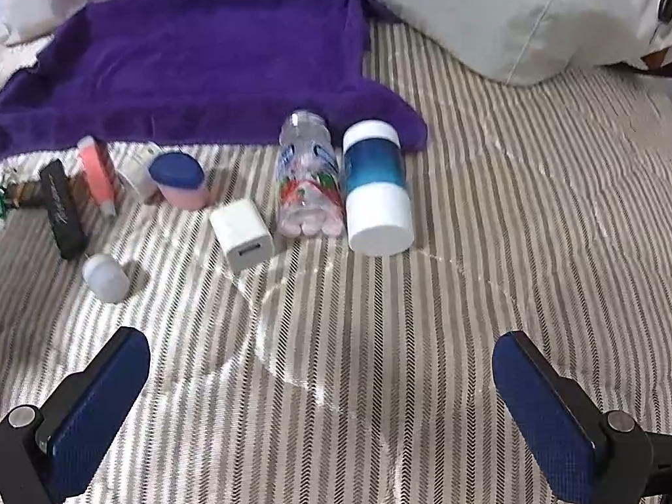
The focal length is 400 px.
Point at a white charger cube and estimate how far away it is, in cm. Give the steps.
Position in the image: (242, 239)
Endpoints: (229, 202), (256, 265)
Size in the image = √((256 − 229)² + (265 − 202)²) = 69 px
True size ≈ 3.8 cm
Distance from the camera = focal length × true size ÷ size in the image = 400 × 3.8 ÷ 69 = 22.0 cm
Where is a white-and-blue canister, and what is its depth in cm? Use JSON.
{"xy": [375, 186], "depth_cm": 21.4}
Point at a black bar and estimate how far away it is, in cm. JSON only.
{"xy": [61, 212], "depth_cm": 23.1}
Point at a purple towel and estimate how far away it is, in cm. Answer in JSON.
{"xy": [196, 65], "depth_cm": 33.6}
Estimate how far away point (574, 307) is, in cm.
20.0
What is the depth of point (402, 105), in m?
0.266
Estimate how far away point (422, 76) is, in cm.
32.5
